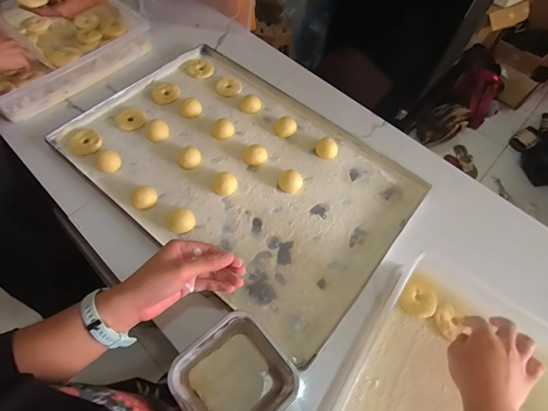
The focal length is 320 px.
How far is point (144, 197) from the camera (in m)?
0.543
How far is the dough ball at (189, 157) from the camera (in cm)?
60.6
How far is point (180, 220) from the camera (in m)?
0.527
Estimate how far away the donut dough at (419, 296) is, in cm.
50.7
